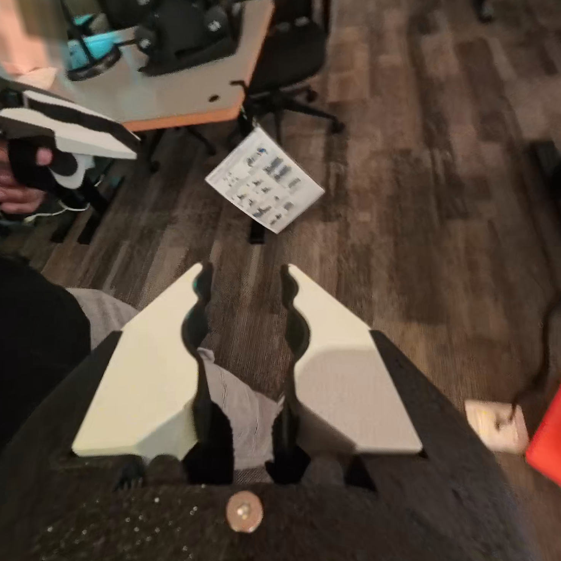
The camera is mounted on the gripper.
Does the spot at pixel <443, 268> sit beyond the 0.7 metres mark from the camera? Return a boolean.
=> True
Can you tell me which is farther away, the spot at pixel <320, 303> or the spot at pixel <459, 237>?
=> The spot at pixel <459, 237>.
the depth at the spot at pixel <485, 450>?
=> Approximately 0.06 metres.
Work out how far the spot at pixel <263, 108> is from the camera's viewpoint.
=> Approximately 1.81 metres.
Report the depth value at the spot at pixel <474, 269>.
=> Approximately 1.30 metres.
